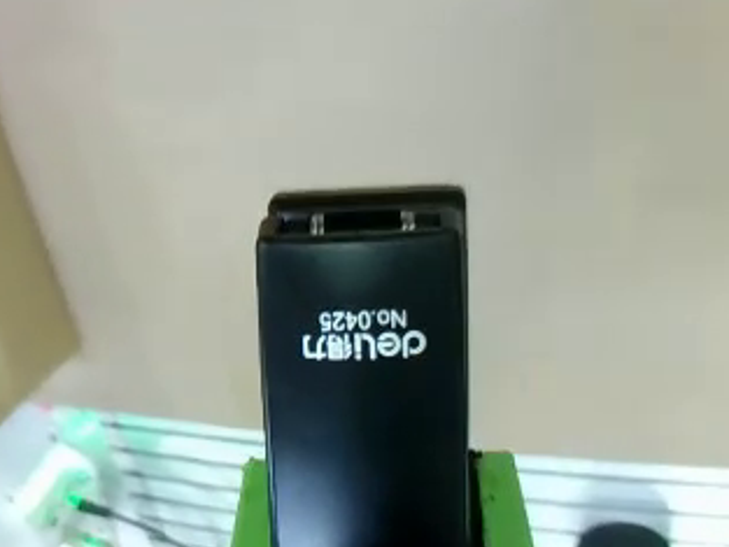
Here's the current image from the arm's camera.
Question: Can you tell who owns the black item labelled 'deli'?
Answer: No, I can't tell who owns it from the photo.

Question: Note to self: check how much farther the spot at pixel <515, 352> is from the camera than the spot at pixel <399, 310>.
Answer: roughly 0.28 meters

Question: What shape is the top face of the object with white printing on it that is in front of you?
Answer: It is roughly rectangular.

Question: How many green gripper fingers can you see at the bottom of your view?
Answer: Two green fingers

